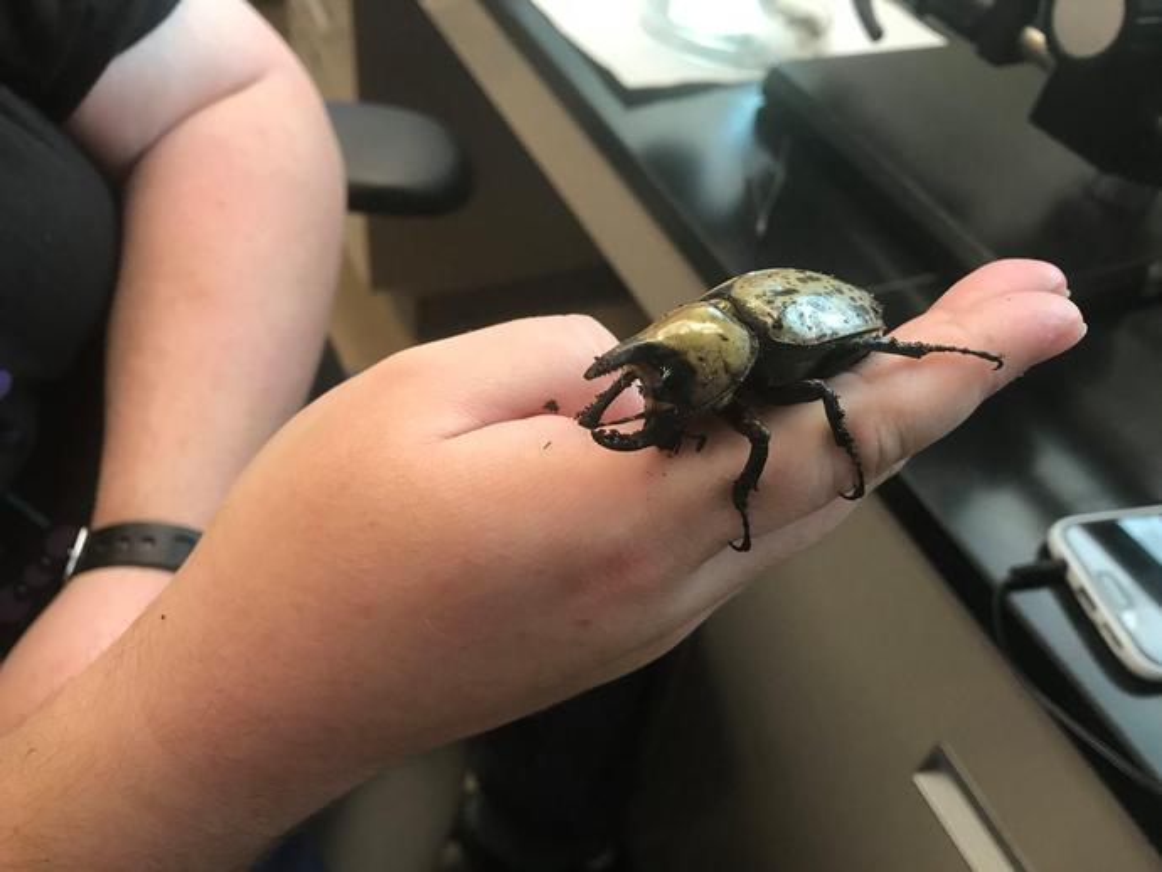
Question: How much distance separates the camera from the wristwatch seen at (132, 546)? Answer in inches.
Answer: That's 28.3 inches.

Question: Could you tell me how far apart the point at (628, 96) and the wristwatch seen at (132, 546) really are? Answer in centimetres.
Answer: Estimated: 41.2 centimetres.

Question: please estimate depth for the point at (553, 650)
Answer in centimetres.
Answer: 54.3 centimetres, roughly.

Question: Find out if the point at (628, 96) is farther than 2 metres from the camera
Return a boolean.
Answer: False

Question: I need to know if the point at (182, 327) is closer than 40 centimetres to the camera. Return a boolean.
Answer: False

